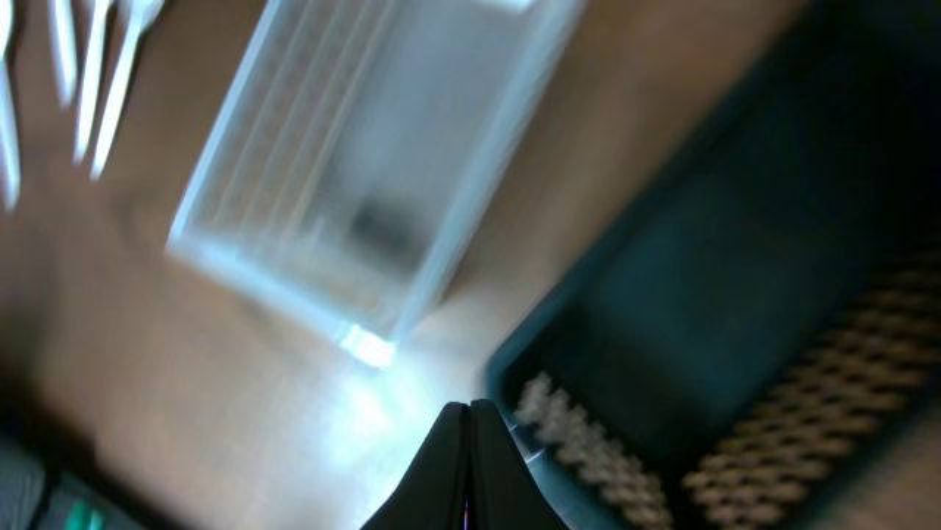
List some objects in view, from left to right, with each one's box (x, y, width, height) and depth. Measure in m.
- white plastic fork: [49, 0, 29, 107], 0.338 m
- white plastic fork: [74, 0, 39, 163], 0.333 m
- white plastic fork: [91, 0, 72, 180], 0.329 m
- white plastic tray: [168, 0, 413, 365], 0.296 m
- dark green tray: [488, 3, 453, 487], 0.247 m
- beige textured object: [515, 372, 157, 158], 0.228 m
- beige textured object: [682, 253, 259, 276], 0.207 m

